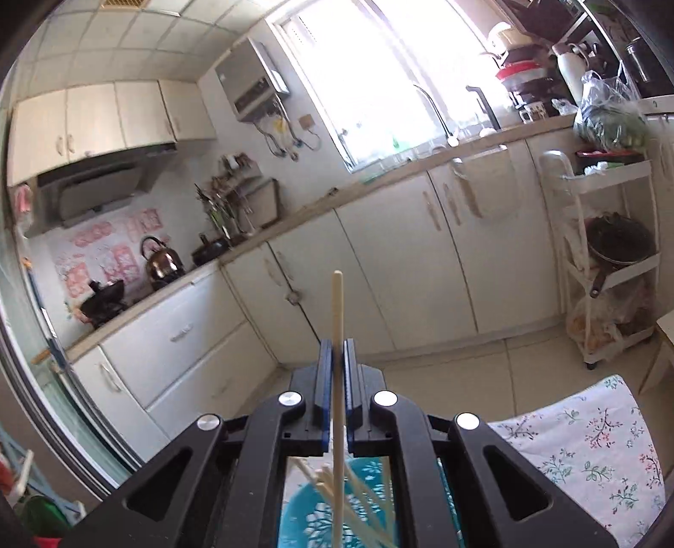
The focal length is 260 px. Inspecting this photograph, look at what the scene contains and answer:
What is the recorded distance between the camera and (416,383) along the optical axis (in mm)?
957

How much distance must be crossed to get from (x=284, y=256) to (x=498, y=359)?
1.019 m

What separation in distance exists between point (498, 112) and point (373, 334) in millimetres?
1313

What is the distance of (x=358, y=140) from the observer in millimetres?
1417

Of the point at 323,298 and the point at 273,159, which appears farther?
the point at 273,159

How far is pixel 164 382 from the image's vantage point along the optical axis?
895 mm

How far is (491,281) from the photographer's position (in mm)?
856

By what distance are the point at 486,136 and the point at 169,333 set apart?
4.852 feet

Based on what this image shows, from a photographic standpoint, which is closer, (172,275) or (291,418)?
(291,418)

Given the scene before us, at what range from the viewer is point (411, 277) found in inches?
38.78

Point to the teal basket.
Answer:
(303, 523)

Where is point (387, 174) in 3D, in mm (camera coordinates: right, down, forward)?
(178, -351, 870)

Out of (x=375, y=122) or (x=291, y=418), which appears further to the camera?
(x=375, y=122)

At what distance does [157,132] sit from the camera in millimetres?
1160

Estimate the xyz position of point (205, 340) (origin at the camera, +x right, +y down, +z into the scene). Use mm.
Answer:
(-653, 323, 1155)

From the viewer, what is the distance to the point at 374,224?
96.4cm

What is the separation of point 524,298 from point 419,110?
111.0cm

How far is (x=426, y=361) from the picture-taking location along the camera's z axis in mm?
1052
